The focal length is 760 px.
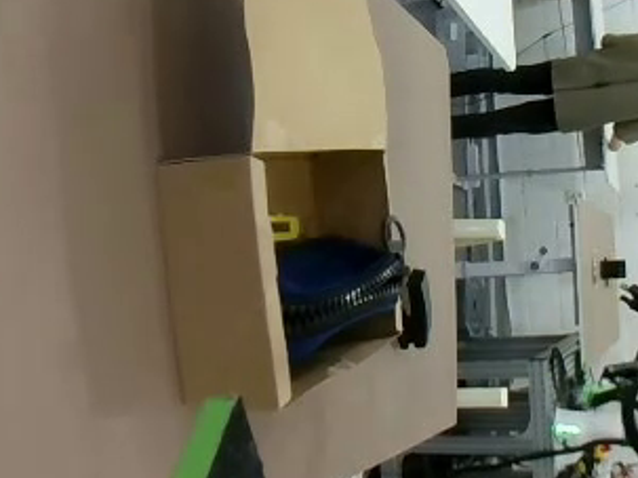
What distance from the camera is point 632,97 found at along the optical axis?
9.647 ft

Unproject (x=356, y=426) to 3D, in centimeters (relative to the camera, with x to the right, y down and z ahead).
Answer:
(3.8, 20.8, 82.9)

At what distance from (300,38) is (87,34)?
0.17 metres

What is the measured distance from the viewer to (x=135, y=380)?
0.52 metres

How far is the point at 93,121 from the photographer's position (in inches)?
19.41

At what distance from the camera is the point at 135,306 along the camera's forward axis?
0.53m

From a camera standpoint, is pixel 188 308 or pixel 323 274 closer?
pixel 188 308

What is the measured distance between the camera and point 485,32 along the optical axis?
1.42 metres

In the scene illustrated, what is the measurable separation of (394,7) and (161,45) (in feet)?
1.68

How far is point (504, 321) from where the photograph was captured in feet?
13.33

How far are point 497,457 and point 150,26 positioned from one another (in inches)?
93.74

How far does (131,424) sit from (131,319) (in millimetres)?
73

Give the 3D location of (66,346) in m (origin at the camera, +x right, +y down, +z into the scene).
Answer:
(-0.161, 0.069, 0.465)

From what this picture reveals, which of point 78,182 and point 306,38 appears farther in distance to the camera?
point 306,38

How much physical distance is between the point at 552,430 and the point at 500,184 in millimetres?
2062

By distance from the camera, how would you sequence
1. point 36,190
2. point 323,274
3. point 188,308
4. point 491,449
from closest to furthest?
point 36,190, point 188,308, point 323,274, point 491,449

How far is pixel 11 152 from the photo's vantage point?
1.407ft

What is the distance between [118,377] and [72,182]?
13.4 centimetres

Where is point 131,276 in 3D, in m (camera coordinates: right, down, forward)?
(-0.131, 0.027, 0.524)

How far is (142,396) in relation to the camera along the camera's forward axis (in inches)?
20.72

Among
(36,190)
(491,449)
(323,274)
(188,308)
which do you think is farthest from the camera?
(491,449)

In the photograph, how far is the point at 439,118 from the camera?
1137 mm

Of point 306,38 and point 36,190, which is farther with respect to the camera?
point 306,38
